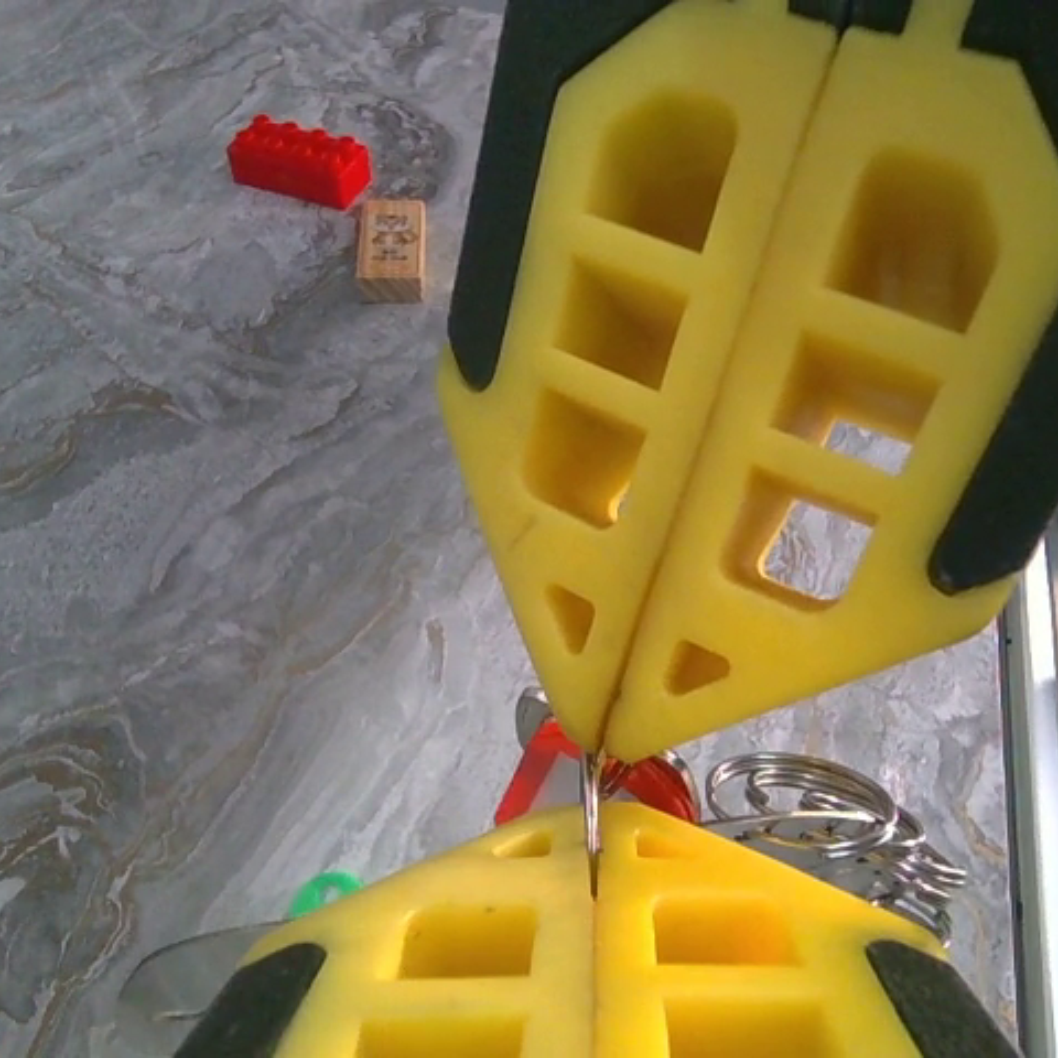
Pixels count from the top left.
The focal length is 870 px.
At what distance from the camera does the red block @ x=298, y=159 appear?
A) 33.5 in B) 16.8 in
B
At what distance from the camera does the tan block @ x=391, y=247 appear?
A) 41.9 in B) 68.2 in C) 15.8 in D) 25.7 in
C
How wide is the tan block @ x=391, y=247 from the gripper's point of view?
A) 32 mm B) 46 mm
A
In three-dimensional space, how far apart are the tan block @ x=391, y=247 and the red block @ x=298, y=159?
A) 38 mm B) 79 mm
B
